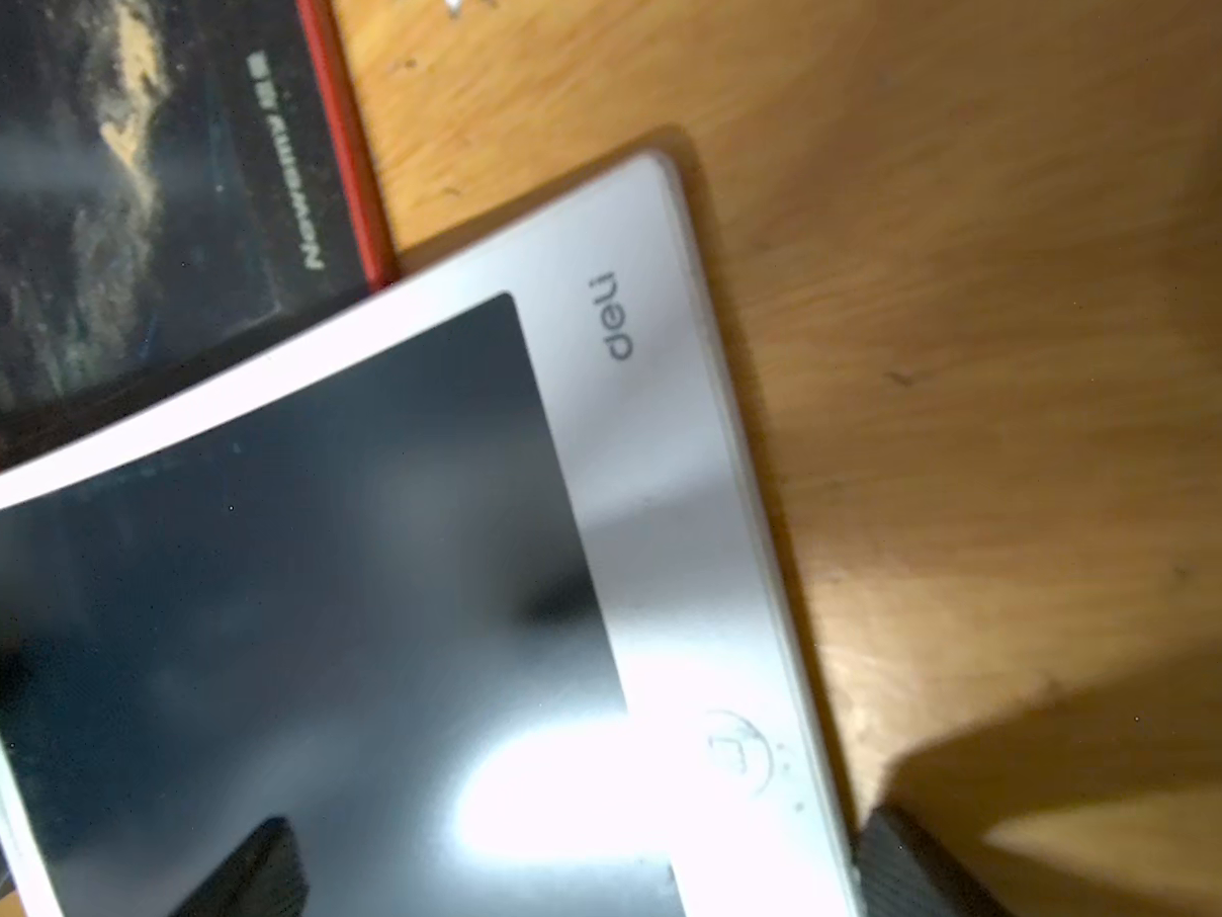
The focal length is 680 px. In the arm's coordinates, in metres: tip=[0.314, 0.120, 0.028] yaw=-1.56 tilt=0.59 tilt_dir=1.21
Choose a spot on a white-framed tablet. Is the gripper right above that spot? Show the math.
White-framed tablet: pixel (387, 596)
Spot straight below the gripper: (599, 801)
Offset right in the image: about -0.041 m
Offset up in the image: about 0.022 m
Image right, in the arm's axes = (cos(yaw), sin(yaw)) = (cos(-1.56), sin(-1.56)) = (0.011, -1.000)
Image up, in the arm's axes = (-sin(yaw), cos(yaw)) = (1.000, 0.011)
Move = offset right * image right + offset up * image up = -0.041 * (0.011, -1.000) + 0.022 * (1.000, 0.011) = (0.022, 0.041) m
Goal = tip + move = (0.314, 0.120) + (0.022, 0.041) = (0.336, 0.161) m
Length of the move = sqrt(0.022^2 + 0.041^2) = 0.047 m
Lined up (within 0.02 m)? 0.047 >= 0.02, so no
